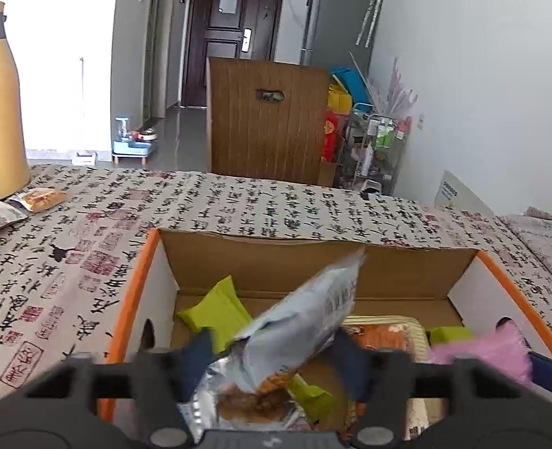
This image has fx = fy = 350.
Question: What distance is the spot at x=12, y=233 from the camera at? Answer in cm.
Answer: It's roughly 35.1 cm from the lens.

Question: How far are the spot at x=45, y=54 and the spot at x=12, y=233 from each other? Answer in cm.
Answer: 256.1 cm

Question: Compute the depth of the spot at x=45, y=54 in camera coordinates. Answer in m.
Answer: 2.027 m, roughly.

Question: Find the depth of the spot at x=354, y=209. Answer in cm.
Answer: Somewhere near 53.1 cm.

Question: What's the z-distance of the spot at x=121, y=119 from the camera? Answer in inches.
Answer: 98.3 in, roughly.

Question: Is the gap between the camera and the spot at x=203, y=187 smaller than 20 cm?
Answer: no

